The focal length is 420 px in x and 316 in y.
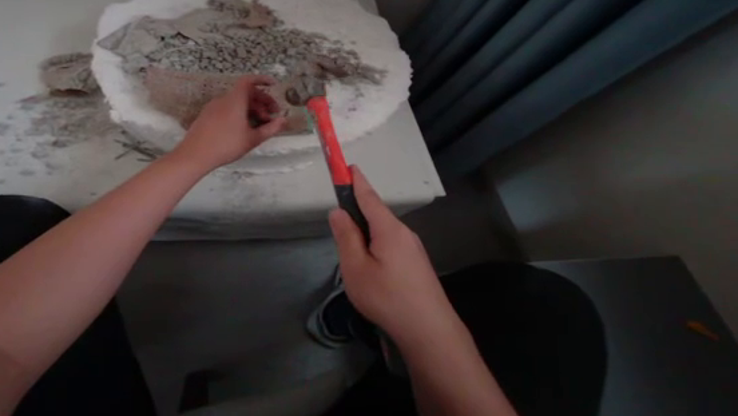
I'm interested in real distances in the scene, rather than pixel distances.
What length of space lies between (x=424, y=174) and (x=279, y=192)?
0.216 m

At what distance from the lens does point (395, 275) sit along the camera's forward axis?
31.2 centimetres

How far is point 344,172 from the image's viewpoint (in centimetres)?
36.3

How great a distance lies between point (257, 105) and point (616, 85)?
2.149ft

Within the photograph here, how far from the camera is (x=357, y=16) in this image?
23.53 inches

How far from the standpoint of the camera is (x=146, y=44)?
44.5cm

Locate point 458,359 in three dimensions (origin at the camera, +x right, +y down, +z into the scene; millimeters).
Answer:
(50, 116, 313)

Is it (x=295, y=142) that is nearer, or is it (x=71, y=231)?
(x=71, y=231)

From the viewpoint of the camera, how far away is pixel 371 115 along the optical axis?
0.530 m

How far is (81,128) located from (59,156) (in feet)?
0.195

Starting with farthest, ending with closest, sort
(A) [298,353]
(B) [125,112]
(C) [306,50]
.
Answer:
(A) [298,353] → (C) [306,50] → (B) [125,112]

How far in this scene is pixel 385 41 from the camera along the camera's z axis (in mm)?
592

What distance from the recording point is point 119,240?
322 mm

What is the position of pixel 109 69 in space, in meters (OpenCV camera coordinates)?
(-0.309, -0.210, 0.426)

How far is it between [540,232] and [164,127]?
35.32 inches

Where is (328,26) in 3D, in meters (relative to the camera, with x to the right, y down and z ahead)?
(-0.052, -0.350, 0.566)

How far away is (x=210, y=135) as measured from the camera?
14.67 inches

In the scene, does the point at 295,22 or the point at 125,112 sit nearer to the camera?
the point at 125,112

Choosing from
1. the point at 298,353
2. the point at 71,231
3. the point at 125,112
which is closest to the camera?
the point at 71,231

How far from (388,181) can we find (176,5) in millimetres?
453

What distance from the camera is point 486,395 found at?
32.2 centimetres

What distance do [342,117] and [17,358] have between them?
0.416m
